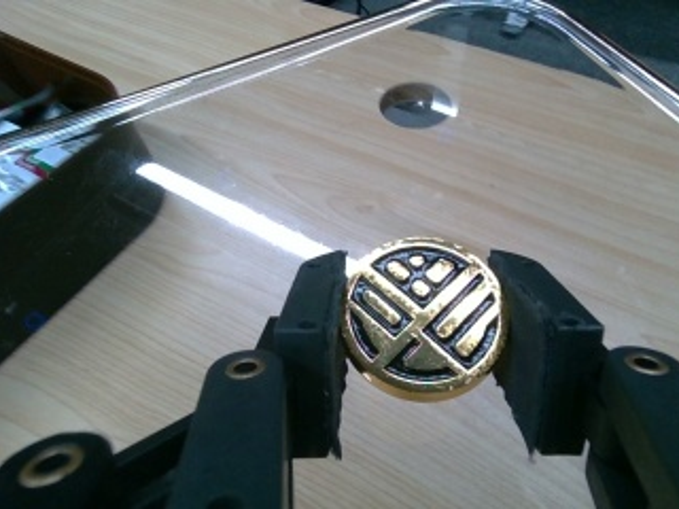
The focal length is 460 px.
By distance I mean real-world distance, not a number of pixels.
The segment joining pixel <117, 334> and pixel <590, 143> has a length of 29.7 cm.
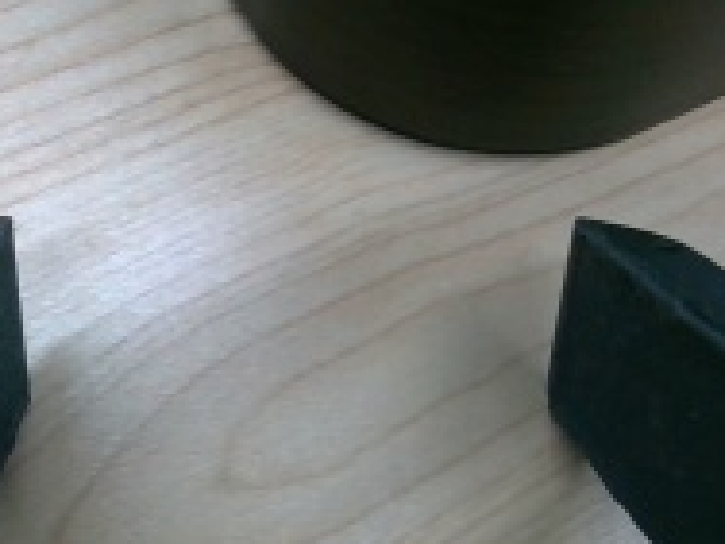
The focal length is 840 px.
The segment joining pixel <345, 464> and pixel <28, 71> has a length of 7.4 cm.
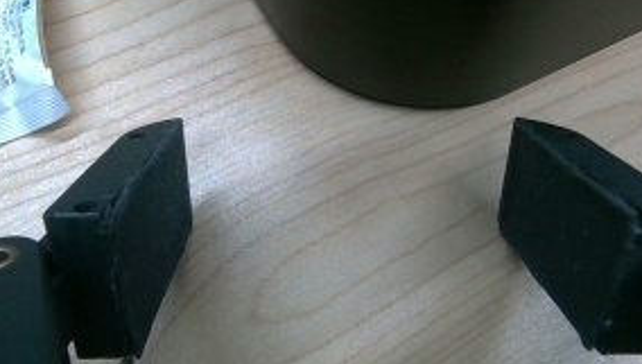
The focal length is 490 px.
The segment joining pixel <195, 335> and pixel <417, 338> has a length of 4.3 cm.
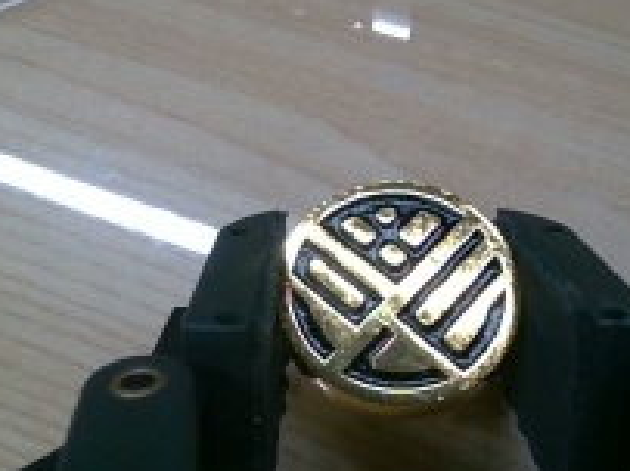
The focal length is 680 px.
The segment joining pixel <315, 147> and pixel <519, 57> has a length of 5.1 cm.
